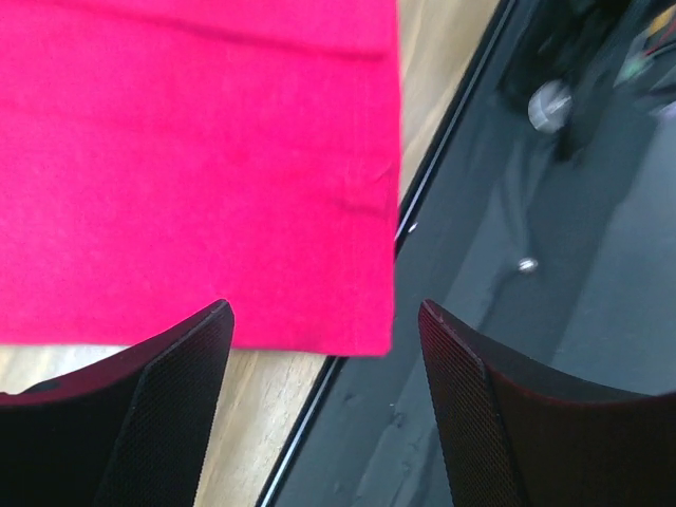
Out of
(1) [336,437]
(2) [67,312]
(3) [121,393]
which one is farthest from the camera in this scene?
(1) [336,437]

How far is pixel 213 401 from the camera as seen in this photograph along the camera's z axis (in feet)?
0.425

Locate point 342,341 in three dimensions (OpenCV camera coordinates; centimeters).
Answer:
(0.1, 4.4, 22.1)

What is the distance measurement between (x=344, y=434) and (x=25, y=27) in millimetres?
256

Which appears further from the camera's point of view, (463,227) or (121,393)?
(463,227)

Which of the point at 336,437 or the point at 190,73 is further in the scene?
the point at 336,437

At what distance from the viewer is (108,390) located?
73mm

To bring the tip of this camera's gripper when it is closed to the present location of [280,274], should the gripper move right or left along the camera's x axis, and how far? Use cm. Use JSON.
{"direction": "left", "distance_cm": 2.5}

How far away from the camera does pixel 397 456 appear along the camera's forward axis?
0.769 feet

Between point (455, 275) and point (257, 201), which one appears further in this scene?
point (455, 275)

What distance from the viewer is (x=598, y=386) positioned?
7.6 centimetres

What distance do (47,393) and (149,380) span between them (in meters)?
0.020

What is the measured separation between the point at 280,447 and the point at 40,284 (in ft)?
0.469

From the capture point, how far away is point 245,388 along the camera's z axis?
217mm

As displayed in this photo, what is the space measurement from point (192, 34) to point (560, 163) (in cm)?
22.5

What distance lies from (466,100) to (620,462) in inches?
9.24

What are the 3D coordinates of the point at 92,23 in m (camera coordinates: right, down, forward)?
(-0.119, -0.113, 0.196)

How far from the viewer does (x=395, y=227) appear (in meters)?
0.235

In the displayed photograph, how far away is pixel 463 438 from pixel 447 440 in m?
0.017

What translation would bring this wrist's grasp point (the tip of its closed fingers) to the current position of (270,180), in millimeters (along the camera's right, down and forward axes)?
(-30, -59, 66)

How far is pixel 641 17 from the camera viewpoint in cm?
23.4

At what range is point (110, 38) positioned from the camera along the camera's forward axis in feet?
0.650

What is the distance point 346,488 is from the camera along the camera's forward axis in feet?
0.749

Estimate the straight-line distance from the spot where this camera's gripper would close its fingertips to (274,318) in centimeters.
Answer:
7.1

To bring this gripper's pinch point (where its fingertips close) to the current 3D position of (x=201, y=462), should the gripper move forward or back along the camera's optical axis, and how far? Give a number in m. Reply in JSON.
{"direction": "back", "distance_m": 0.031}

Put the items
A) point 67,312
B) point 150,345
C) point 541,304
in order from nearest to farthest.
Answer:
1. point 150,345
2. point 67,312
3. point 541,304

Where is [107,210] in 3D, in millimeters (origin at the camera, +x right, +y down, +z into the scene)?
(-112, -23, 198)
